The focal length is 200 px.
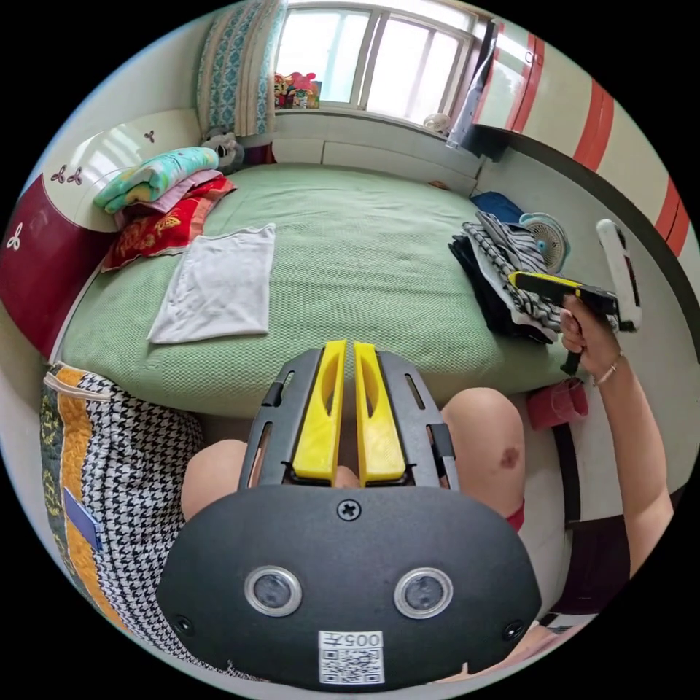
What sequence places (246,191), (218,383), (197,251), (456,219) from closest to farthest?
(218,383) < (197,251) < (246,191) < (456,219)

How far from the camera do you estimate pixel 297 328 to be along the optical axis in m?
0.44

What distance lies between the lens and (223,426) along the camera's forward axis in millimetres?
737

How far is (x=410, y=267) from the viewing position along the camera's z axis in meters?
0.58

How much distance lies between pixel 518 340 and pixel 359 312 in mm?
508

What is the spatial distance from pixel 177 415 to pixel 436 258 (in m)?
1.00

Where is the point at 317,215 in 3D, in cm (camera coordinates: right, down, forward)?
(-13.7, -53.5, 66.7)

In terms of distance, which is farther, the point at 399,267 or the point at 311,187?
the point at 311,187

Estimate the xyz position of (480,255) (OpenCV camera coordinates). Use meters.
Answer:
(0.376, -0.296, 0.494)

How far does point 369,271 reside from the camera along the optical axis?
20.96 inches

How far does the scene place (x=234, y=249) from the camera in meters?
0.51

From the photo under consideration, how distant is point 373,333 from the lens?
1.438 feet

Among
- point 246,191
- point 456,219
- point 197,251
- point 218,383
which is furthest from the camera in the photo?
point 456,219

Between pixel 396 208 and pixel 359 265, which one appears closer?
pixel 359 265

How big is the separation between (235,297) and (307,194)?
29.19 inches

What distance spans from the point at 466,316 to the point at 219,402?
25.76 inches

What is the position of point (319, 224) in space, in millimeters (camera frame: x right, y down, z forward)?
(-123, -468, 634)

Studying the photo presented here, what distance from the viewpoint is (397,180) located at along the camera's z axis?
1.21 meters

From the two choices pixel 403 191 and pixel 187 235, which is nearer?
pixel 187 235

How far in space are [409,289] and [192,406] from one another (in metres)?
0.61

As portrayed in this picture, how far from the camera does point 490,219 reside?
0.50m

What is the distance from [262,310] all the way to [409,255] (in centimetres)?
49.3

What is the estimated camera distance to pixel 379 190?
38.63 inches
